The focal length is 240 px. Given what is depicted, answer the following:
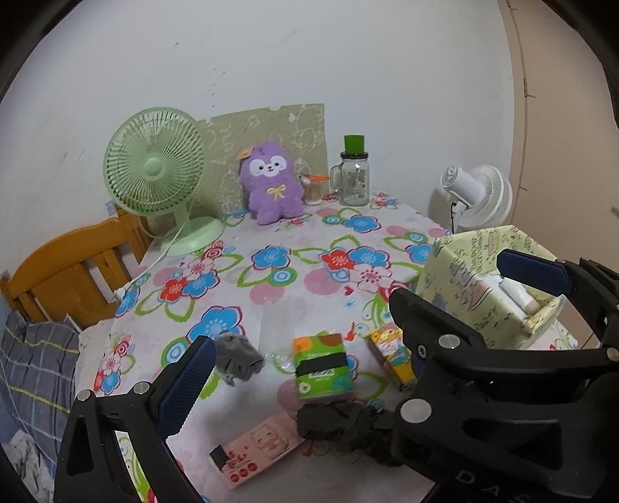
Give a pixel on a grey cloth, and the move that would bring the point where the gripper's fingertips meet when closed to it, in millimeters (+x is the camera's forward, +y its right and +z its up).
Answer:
[236,356], offset (88, -75, -50)

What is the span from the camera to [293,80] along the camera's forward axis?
49.1cm

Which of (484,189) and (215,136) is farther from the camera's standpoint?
(484,189)

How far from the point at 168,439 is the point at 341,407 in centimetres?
18.6

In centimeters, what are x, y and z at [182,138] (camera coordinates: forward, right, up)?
(33.2, -23.2, 23.6)

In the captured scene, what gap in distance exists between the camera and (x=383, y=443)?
14.3 centimetres

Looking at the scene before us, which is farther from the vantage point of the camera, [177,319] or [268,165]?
[268,165]

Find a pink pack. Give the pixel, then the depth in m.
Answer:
[259, 451], 0.162 m

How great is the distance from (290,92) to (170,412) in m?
0.69

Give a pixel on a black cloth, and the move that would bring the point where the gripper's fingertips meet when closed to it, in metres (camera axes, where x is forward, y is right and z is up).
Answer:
[341,426], offset (0.028, 0.023, -0.088)

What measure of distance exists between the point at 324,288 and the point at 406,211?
0.35 metres

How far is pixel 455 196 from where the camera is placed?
2.278 ft

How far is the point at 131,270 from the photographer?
1.987 ft

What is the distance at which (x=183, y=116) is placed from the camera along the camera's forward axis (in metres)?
0.32

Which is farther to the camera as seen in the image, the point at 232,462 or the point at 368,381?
the point at 368,381

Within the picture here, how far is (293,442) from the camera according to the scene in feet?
0.56

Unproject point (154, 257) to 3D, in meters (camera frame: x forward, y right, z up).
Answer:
(0.482, -0.378, 0.032)

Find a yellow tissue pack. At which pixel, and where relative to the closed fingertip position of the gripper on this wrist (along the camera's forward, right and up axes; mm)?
[391, 354], offset (92, 81, -50)

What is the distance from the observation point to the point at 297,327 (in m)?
0.29

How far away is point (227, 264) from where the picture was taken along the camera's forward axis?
0.43 meters

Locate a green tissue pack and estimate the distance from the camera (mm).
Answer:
(321,365), 220 mm

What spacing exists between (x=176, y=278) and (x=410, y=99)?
0.85 meters
